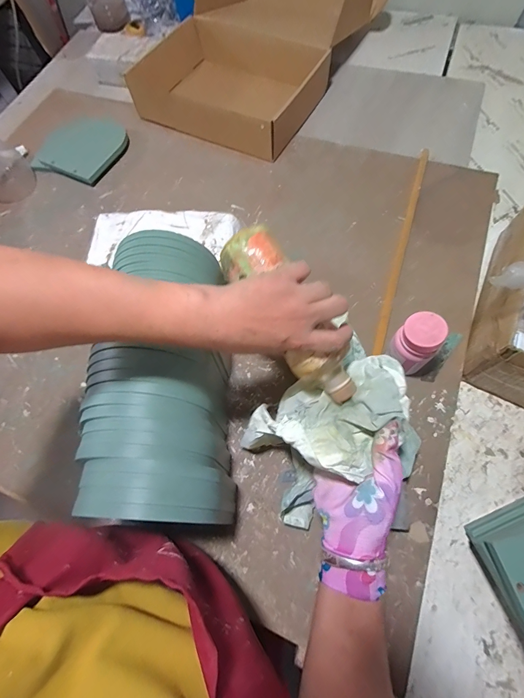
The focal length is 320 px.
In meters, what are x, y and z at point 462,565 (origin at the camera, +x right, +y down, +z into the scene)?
(0.248, 0.269, 0.402)

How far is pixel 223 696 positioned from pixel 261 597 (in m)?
0.219

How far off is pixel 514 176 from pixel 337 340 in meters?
0.658

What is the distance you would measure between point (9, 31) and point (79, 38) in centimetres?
78.3

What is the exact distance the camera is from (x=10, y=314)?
222 mm

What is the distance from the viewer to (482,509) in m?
0.428

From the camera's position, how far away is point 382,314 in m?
0.527

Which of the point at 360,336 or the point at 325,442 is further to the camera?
the point at 360,336

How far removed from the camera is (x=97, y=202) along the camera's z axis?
2.255 feet

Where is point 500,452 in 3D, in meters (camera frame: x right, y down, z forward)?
(0.333, 0.145, 0.454)

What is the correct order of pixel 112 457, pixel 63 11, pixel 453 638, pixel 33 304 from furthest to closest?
1. pixel 63 11
2. pixel 453 638
3. pixel 112 457
4. pixel 33 304

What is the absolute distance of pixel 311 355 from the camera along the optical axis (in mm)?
319

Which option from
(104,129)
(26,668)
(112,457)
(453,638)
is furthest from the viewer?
(104,129)

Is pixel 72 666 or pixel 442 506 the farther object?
pixel 442 506

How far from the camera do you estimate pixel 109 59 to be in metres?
0.798

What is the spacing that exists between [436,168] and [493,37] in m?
0.497

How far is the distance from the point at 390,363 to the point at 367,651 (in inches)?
9.99

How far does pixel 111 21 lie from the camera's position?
0.970m

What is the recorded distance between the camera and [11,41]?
1.391m

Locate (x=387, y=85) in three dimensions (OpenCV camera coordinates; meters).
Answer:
(0.294, -0.618, 0.762)

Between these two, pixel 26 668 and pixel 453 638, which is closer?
pixel 26 668

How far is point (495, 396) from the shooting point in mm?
484

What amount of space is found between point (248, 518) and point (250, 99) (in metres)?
1.019
